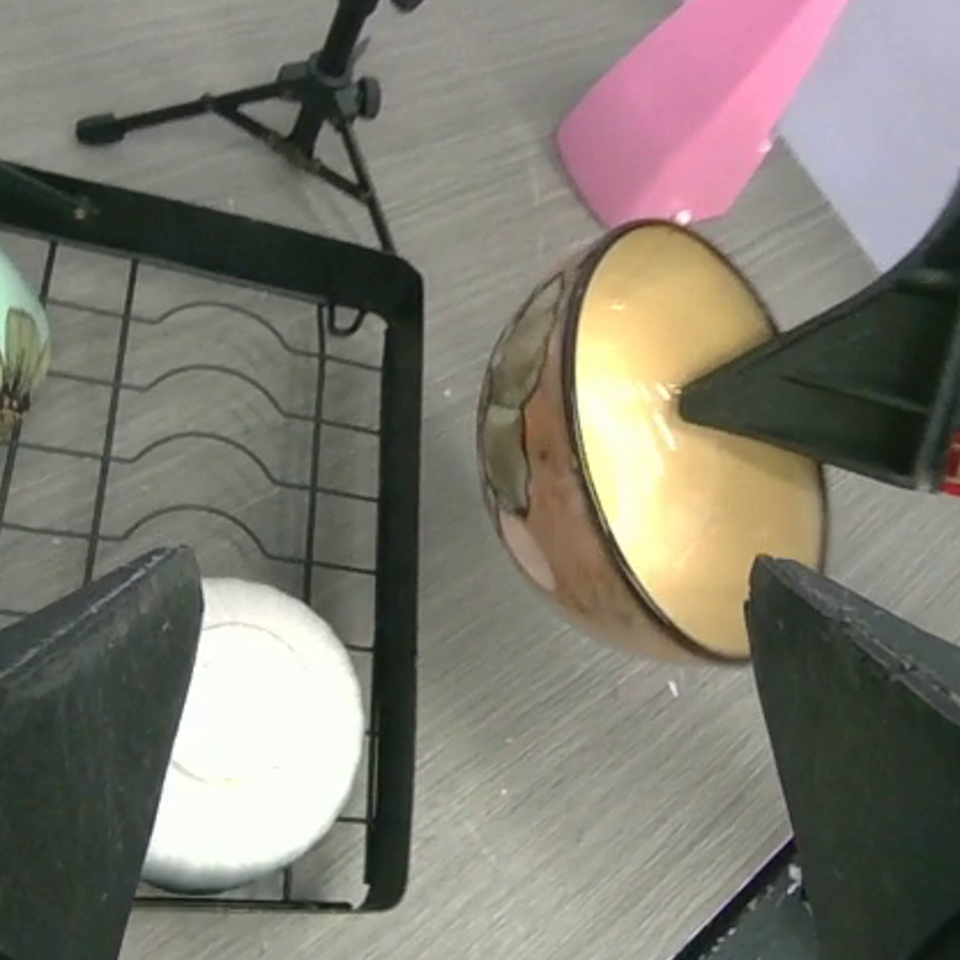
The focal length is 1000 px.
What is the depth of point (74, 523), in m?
0.424
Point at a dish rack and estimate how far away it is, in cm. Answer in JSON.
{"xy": [219, 433], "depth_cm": 47.0}
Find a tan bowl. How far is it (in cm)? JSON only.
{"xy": [641, 503], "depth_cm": 32.5}
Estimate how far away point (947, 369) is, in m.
0.285
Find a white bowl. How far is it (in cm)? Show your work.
Location: (268, 751)
Edge pixels: (236, 888), (297, 602)
Apparent span = sqrt((297 - 236)**2 + (888 - 602)**2) = 292 px
Real span ~ 10.2 cm
Distance from the camera = focal length * real span / apparent span = 1000 * 10.2 / 292 = 34.9 cm
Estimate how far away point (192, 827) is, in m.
0.329
